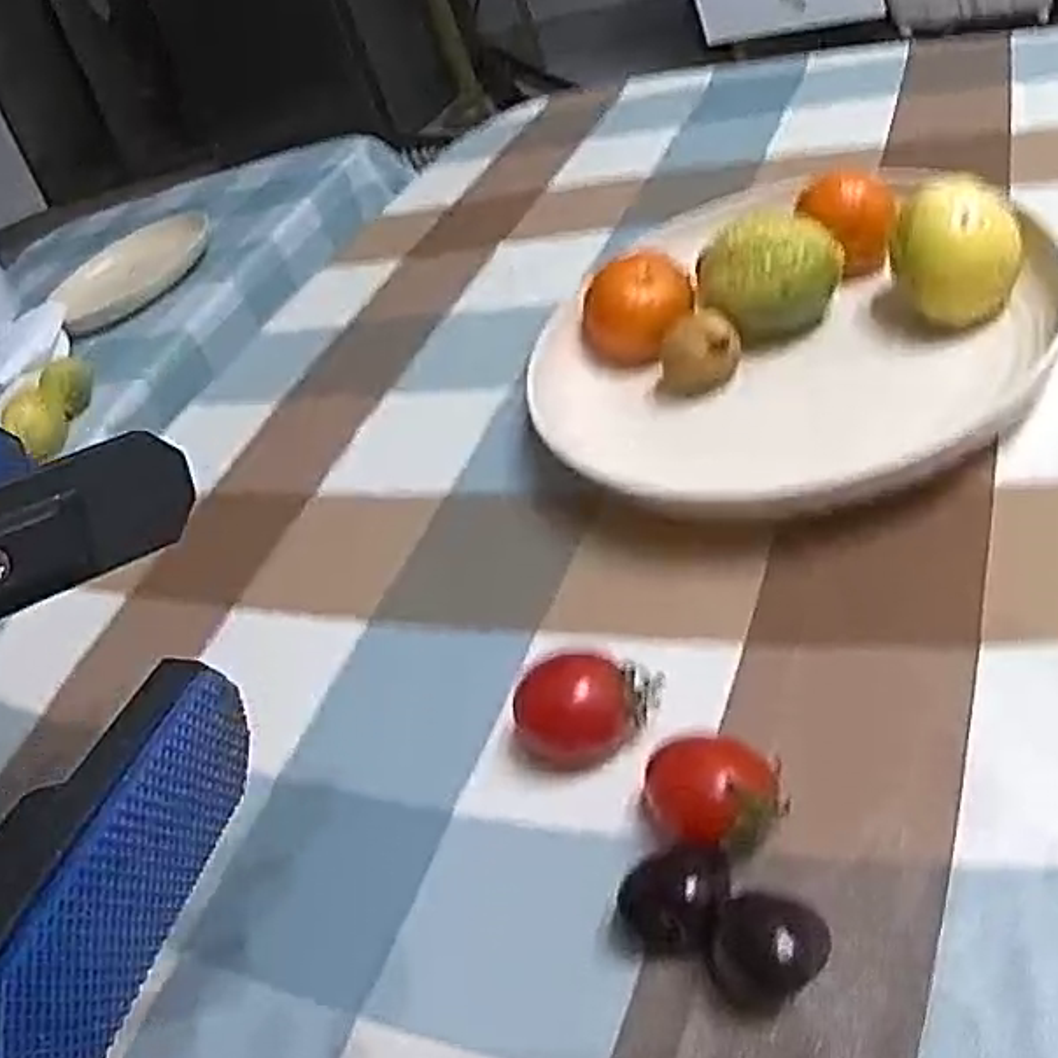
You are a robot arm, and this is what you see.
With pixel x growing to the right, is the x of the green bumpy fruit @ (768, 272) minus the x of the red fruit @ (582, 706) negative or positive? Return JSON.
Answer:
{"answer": "positive"}
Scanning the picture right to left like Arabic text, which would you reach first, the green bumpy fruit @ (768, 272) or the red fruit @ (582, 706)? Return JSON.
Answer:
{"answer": "the green bumpy fruit"}
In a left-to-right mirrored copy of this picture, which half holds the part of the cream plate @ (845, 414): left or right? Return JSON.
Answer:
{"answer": "left"}
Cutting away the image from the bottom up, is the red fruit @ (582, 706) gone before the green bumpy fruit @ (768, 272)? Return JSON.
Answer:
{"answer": "yes"}
